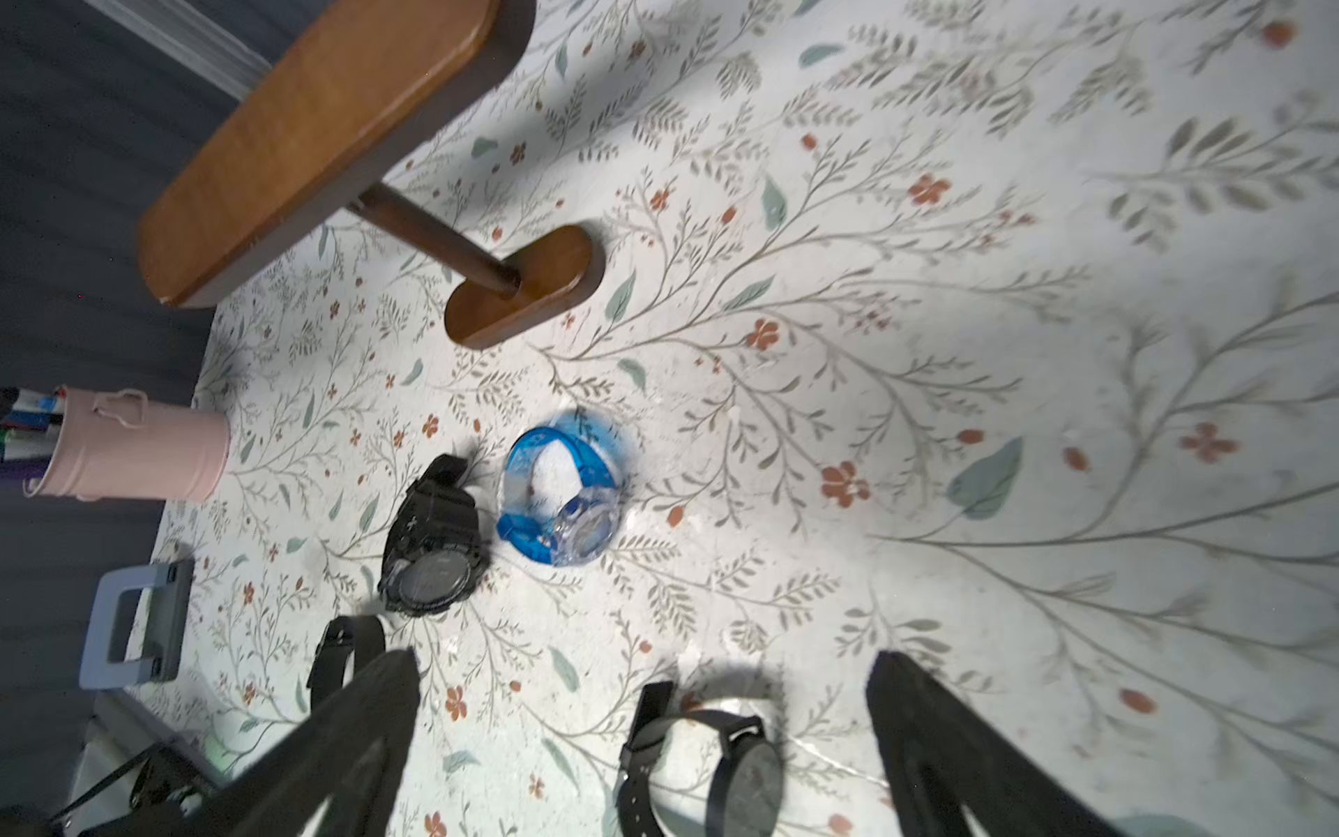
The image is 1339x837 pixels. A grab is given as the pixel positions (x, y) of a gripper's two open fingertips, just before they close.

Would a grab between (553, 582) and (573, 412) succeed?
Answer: Yes

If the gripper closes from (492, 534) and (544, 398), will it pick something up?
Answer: No

